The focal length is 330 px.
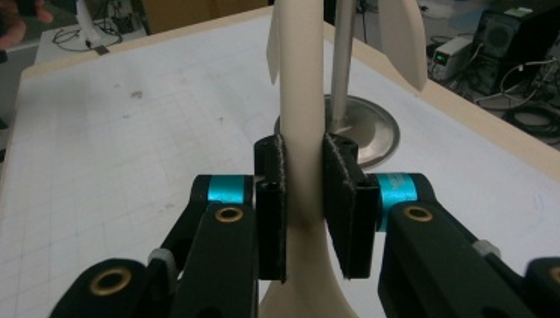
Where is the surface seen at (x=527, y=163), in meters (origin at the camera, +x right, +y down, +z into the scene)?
(0.253, 0.004, 0.340)

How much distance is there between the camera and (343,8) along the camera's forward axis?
0.944ft

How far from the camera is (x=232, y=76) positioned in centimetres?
50.8

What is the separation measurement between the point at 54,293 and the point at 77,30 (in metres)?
2.428

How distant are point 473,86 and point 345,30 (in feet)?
4.988

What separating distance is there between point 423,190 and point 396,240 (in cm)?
1.7

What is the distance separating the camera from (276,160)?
0.281 feet

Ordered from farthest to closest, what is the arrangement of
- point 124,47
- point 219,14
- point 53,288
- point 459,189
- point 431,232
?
point 219,14
point 124,47
point 459,189
point 53,288
point 431,232

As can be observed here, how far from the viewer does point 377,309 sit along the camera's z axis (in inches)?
9.51

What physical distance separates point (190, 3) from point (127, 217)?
5.898 ft

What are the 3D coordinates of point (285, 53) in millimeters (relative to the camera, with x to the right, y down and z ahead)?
(1, -30, 91)

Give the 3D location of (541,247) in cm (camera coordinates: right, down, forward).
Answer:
(21.1, 7.2, 27.1)

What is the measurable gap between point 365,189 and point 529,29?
5.494 feet

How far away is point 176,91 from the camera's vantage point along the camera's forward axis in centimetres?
48.4

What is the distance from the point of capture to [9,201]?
340 millimetres

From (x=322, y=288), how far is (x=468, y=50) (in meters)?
1.784

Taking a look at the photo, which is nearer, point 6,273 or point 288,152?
point 288,152

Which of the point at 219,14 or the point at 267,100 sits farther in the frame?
the point at 219,14

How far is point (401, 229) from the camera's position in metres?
0.063

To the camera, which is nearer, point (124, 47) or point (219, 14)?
point (124, 47)

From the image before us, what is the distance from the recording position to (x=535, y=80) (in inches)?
55.30

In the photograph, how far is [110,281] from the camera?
0.053 metres

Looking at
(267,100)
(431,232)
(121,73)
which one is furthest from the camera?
(121,73)
